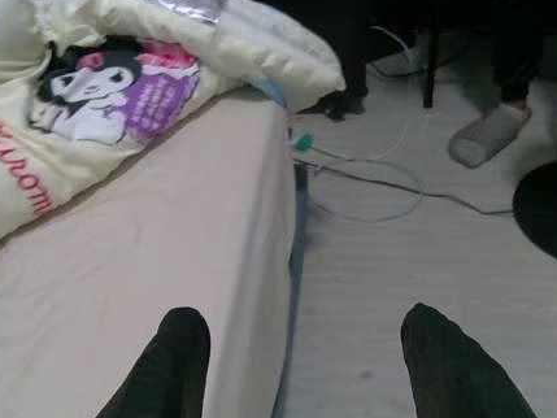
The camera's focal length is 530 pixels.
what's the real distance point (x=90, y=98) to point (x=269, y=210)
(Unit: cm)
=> ~26.0 cm
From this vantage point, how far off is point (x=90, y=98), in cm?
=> ~65.3 cm
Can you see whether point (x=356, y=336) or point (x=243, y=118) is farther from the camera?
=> point (x=356, y=336)
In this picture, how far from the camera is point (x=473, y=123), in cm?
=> ~133.2 cm
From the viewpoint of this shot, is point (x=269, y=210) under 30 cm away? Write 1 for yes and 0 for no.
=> 0
